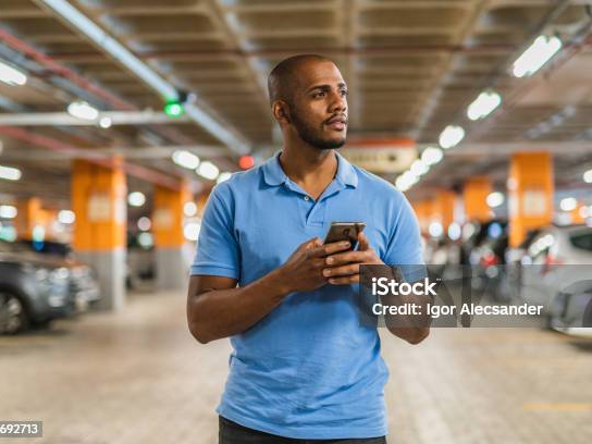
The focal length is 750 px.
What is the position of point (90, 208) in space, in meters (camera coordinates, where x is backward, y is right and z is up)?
(-16.83, -4.58, 0.30)

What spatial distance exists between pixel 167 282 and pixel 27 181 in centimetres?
733

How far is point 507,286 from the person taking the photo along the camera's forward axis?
2298 mm

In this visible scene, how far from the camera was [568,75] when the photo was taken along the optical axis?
10639 mm

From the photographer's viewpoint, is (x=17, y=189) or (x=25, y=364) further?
(x=17, y=189)

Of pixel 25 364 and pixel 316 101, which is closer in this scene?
pixel 316 101

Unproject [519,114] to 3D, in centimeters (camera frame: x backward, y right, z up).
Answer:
(-1462, 435, 209)

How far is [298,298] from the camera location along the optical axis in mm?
1688

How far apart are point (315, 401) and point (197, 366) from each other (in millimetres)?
7026

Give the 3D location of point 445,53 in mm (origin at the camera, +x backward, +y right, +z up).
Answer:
(-9265, 1844, 2072)

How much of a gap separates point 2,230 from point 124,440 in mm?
40782

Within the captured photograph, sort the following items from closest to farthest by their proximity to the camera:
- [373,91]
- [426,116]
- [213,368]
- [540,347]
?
[213,368], [540,347], [373,91], [426,116]

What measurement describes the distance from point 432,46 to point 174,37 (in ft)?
9.81

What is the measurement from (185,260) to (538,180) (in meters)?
12.0

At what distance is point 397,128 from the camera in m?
16.0

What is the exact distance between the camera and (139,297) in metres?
20.7

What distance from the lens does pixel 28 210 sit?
37.4 meters

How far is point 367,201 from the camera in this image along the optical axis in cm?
181

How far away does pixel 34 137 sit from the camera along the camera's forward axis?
13974mm

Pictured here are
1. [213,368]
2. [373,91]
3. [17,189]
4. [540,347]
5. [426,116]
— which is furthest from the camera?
[17,189]

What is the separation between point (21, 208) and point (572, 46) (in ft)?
111

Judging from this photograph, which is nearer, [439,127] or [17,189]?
[439,127]

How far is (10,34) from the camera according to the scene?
8162 millimetres
